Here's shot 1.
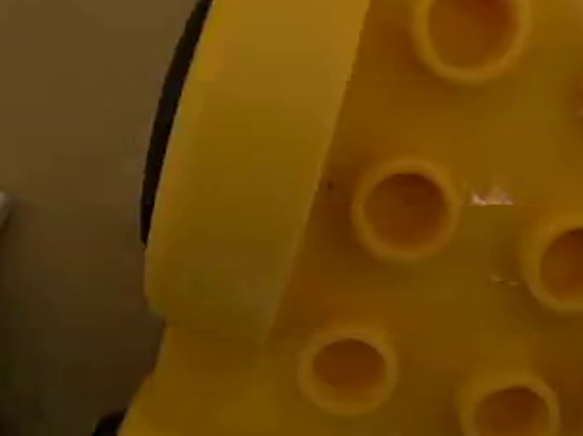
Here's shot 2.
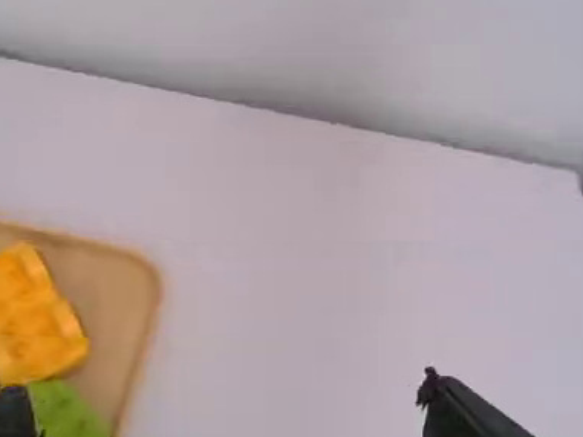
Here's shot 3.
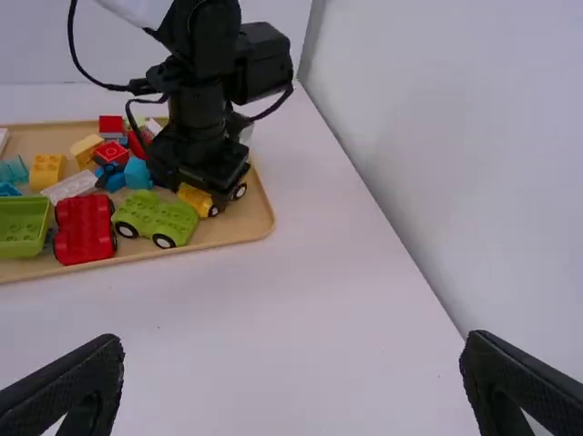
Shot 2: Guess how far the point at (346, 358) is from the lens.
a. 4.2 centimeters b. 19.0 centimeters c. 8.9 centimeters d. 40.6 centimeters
d. 40.6 centimeters
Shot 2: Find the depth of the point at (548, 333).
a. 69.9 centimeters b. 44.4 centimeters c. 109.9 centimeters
b. 44.4 centimeters
